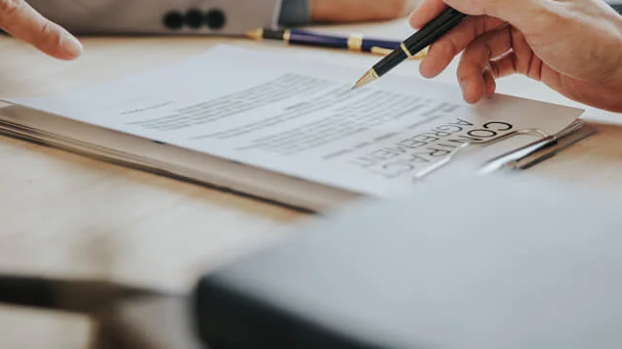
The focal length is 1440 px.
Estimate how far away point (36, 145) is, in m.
0.730
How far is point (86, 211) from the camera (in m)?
0.658
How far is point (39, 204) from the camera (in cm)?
66.1
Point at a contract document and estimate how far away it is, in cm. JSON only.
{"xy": [283, 128], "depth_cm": 72.6}
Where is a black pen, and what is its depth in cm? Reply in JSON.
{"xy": [455, 16], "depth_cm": 79.0}
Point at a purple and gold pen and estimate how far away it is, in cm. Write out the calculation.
Pixel: (327, 40)
Edge pixels: (246, 33), (397, 46)
Span in the image = √((397 - 246)² + (46 - 33)²) = 152 px
Physical span ≈ 9.7 cm
Distance from the camera = focal length × physical span / span in the image = 1440 × 9.7 / 152 = 91.9 cm
